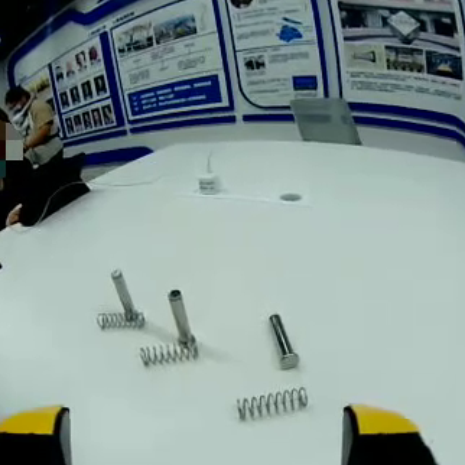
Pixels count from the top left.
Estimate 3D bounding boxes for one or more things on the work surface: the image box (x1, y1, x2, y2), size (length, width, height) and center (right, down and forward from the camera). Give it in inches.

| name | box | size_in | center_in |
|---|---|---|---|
| silver metal pin | [169, 289, 195, 347] | [0.5, 0.5, 2.2] | [-1.7, 3.0, 10.0] |

